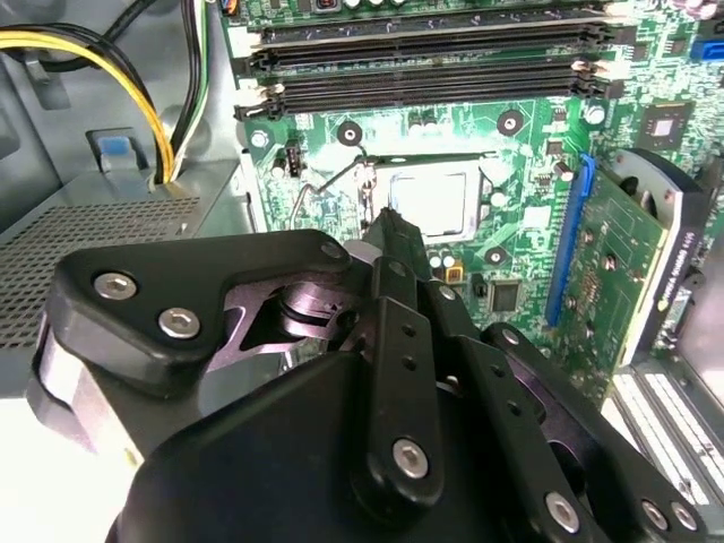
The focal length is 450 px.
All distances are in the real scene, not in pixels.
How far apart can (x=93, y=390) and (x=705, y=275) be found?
300mm

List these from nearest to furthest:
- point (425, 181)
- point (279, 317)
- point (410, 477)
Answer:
point (410, 477)
point (279, 317)
point (425, 181)

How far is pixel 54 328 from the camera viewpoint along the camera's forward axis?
0.240ft

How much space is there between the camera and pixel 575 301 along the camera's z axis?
0.233m

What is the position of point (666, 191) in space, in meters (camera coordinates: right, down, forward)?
(0.111, -0.028, 0.161)

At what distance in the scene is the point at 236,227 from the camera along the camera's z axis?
225 mm

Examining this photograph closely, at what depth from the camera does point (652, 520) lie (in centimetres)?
7.7

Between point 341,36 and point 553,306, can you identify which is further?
point 553,306

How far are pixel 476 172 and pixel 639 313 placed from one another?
0.094m

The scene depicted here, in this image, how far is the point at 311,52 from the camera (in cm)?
18.6

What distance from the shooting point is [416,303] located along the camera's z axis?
0.373 ft

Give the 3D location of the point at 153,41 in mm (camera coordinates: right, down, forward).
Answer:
(-93, -101, 198)

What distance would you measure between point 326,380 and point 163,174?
16.7cm

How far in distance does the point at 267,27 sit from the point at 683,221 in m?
0.176

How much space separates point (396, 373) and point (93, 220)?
16.5 cm

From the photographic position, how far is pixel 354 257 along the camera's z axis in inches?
5.14

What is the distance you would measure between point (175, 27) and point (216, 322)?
17.3 cm

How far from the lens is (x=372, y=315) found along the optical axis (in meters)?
0.100

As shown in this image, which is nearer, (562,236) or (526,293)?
(562,236)

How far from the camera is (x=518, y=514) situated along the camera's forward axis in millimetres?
66

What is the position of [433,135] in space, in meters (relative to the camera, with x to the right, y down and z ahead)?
(0.034, -0.063, 0.211)

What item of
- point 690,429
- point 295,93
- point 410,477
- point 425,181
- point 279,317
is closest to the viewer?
point 410,477

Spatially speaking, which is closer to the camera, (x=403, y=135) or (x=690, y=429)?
(x=403, y=135)
